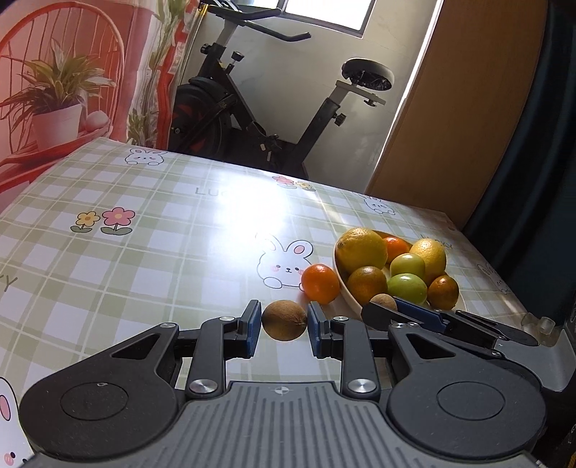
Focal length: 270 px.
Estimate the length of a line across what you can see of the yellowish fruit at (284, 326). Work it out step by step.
True size: about 2.3 cm
Endpoints: (284, 300), (284, 341)
Size in the image = 341 - 300 = 41 px
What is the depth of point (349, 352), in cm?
7.8
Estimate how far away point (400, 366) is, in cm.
7.2
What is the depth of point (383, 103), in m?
0.83
